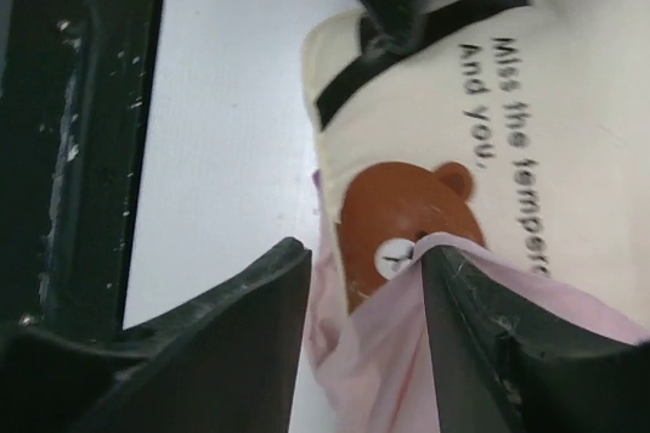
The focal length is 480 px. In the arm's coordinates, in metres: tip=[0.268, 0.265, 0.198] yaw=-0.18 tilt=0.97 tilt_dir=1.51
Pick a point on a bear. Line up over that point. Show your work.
Bear: at (406, 208)
Spot straight below the gripper: (395, 250)
Error right in the picture ≈ 0.006 m
Error up in the picture ≈ 0.021 m
Picture right, in the arm's axes = (cos(yaw), sin(yaw)) = (cos(-0.18), sin(-0.18)) = (0.984, -0.179)
Picture up, in the arm's axes = (-sin(yaw), cos(yaw)) = (0.179, 0.984)
Move = error right × picture right + error up × picture up = 0.006 × (0.984, -0.179) + 0.021 × (0.179, 0.984) = (0.010, 0.020) m
Target = tip + move = (0.268, 0.265) + (0.010, 0.020) = (0.278, 0.285) m
Distance to move = √(0.010² + 0.020²) = 0.022 m
Lined up before moving (within 0.02 m)? 0.022 ≥ 0.02, so no
